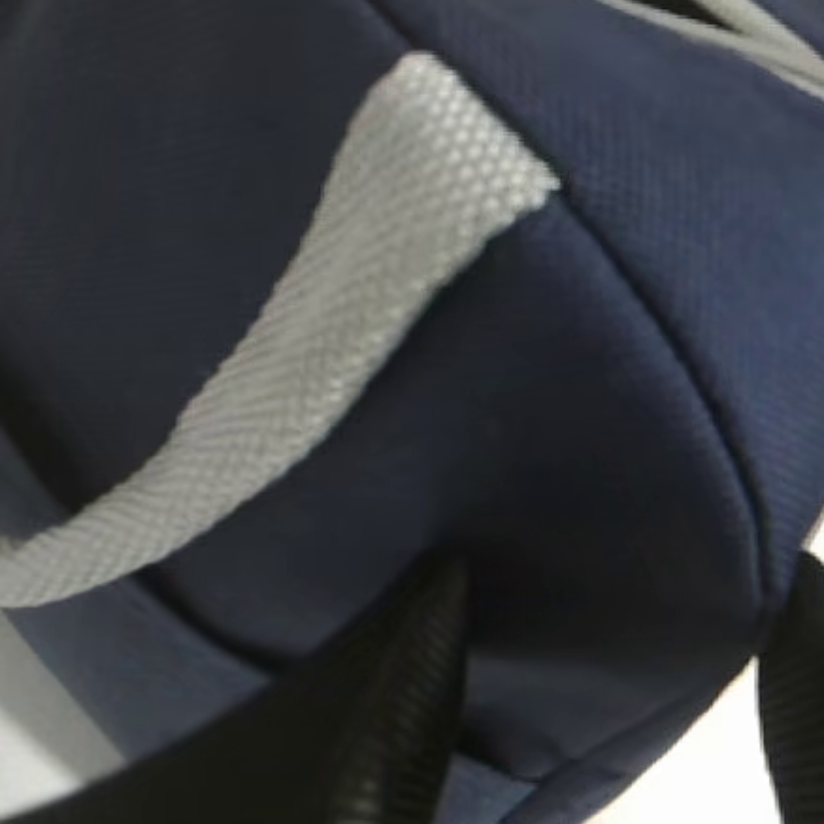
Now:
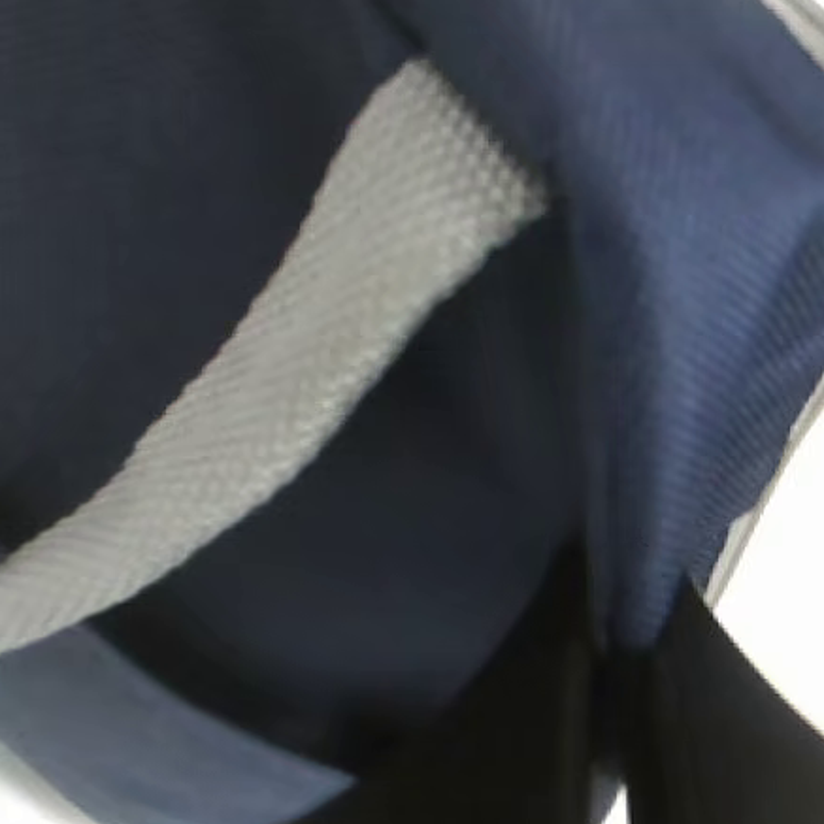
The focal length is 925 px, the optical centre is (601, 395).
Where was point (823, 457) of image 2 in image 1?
out of view
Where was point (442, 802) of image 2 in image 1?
on the gripper
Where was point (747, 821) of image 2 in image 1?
on the gripper
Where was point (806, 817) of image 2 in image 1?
on the gripper
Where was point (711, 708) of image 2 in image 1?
on the gripper
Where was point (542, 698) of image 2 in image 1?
on the gripper
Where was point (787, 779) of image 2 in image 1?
on the gripper
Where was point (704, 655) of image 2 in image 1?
on the gripper
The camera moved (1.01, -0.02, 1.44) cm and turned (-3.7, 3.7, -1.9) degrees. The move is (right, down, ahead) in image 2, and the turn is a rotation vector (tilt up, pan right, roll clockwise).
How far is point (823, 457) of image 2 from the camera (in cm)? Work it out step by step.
In image 1: out of view, so can't triangulate
Depth ≈ 46.5 cm
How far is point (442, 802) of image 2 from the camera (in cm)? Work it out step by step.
In image 1: it moves with the camera, so can't triangulate
Depth ≈ 6.3 cm
